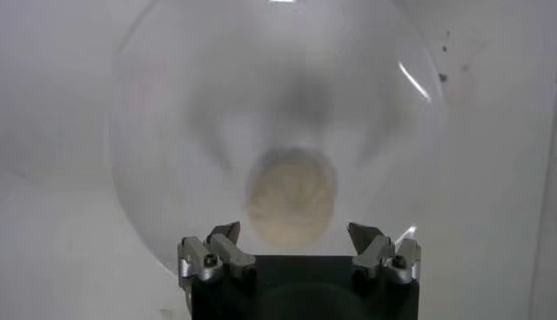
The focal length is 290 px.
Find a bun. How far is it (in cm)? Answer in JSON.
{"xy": [291, 196], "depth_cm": 28.3}
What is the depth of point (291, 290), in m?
0.135
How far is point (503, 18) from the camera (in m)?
0.306
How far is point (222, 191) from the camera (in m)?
0.271
